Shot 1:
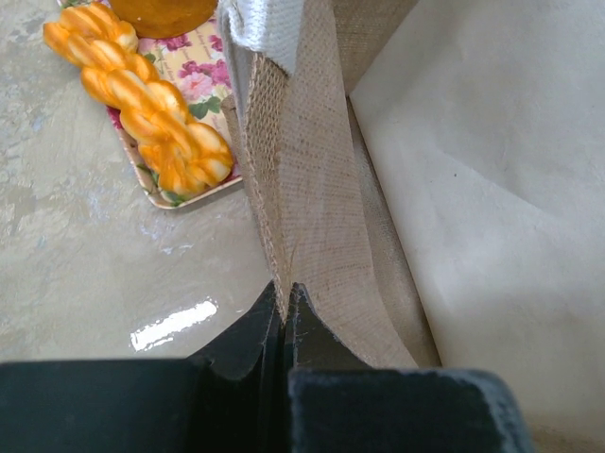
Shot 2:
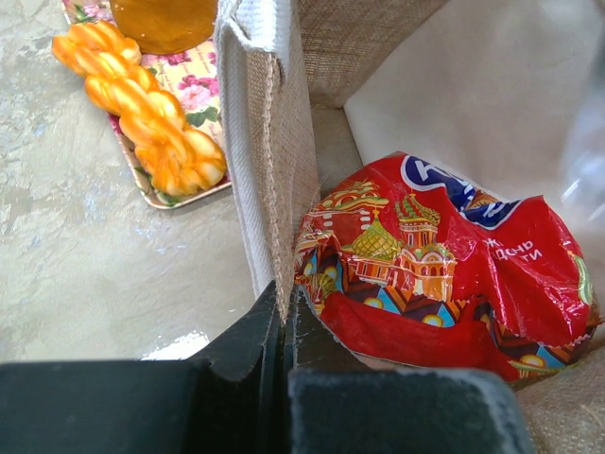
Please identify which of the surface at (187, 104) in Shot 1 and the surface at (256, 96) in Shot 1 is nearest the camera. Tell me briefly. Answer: The surface at (256, 96) in Shot 1 is closest.
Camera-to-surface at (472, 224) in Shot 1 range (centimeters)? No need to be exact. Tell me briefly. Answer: Somewhere near 27 centimetres.
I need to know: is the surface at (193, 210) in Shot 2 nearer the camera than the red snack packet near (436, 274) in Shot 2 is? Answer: no
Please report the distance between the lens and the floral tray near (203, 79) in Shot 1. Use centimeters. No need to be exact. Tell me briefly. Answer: Its depth is about 36 centimetres.
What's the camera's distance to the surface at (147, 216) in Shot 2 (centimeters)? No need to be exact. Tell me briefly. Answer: Estimated at 34 centimetres.
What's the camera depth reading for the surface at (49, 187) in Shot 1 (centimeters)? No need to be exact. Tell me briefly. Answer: 33 centimetres.
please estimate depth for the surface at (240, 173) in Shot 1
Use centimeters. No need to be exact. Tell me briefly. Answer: Somewhere near 34 centimetres.
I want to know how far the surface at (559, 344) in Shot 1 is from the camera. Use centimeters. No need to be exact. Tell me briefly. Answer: 22 centimetres from the camera.
